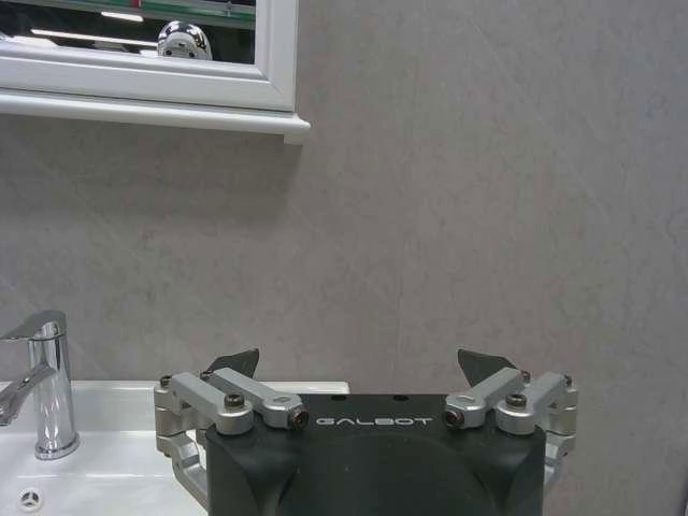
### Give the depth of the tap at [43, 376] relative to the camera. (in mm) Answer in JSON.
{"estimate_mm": 520}

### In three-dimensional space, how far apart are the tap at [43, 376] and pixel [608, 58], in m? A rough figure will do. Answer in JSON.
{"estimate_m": 0.94}

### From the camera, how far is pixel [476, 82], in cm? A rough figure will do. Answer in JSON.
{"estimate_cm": 64}

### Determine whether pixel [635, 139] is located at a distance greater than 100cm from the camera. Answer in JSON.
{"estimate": false}

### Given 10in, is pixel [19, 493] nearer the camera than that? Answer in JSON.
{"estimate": false}

